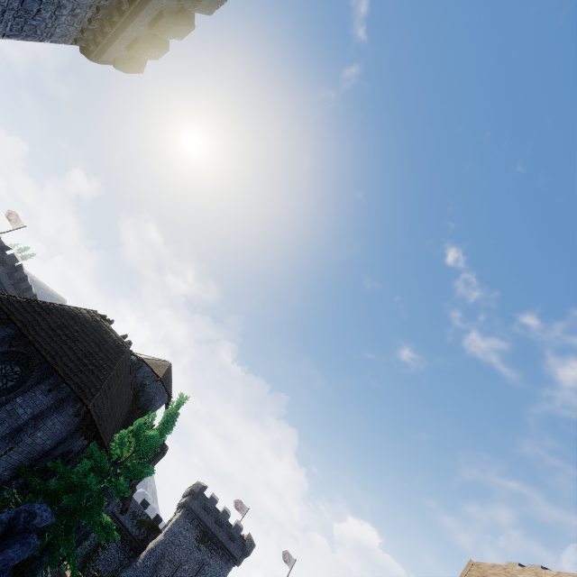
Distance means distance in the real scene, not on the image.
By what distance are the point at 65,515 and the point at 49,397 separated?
4930mm

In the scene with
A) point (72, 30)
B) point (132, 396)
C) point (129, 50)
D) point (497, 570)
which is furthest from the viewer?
point (132, 396)

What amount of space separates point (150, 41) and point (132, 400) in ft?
78.4

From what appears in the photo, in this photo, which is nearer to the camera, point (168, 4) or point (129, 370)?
point (168, 4)

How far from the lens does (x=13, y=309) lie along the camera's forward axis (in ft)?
42.8

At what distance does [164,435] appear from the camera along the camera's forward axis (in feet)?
49.5

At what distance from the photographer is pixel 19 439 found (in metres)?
10.9

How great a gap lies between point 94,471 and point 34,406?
4.05 m

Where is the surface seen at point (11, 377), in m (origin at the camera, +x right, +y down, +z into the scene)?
(-11.74, 3.76, 12.22)

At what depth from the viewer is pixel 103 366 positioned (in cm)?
1384

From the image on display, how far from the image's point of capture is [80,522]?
18328 mm

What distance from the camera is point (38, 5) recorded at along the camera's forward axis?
11.8 metres

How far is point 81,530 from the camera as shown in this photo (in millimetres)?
18141

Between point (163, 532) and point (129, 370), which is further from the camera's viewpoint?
point (163, 532)

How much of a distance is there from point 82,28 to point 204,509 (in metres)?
51.3

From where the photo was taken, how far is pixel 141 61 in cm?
1786

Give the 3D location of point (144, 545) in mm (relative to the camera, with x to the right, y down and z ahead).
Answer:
(-19283, 34517, 38688)

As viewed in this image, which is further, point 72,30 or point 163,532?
point 163,532

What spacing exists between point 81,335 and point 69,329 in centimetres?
60

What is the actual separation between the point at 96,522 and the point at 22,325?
8981 millimetres

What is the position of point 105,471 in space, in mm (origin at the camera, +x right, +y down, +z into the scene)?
(-8550, 8508, 13445)

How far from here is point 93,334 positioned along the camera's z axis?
14.9 m

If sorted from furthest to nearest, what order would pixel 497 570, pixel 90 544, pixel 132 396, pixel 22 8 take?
pixel 90 544 > pixel 132 396 > pixel 22 8 > pixel 497 570
